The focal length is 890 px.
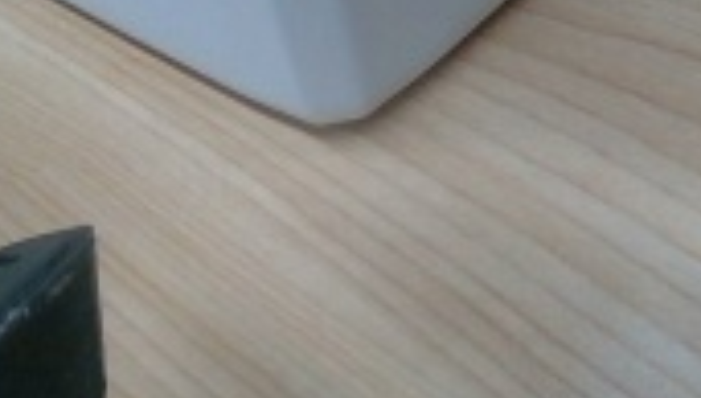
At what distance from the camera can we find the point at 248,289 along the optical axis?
0.511ft

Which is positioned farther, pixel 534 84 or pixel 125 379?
pixel 534 84

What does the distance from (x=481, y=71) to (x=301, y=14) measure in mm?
47

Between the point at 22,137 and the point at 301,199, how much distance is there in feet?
0.229

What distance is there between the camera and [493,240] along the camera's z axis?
15.2 cm

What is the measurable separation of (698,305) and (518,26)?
0.075m

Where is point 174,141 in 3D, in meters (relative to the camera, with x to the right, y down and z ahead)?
(-0.036, -0.012, 0.185)

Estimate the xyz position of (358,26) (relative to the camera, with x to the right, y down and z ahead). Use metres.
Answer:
(0.001, -0.030, 0.157)

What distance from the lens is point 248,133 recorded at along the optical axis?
182mm

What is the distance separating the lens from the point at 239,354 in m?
0.147

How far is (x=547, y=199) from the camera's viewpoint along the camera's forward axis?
0.156 m

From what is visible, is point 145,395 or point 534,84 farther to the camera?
point 534,84

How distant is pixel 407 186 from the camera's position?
16.4cm

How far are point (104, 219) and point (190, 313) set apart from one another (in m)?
0.032

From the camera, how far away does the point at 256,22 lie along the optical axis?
15.8 cm

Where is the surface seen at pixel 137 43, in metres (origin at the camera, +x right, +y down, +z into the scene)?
(-0.050, -0.036, 0.210)

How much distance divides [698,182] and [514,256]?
3.4 cm

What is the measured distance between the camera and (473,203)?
15.9 cm

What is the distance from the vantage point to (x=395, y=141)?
0.172 metres

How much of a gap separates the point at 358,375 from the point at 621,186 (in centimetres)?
5.6
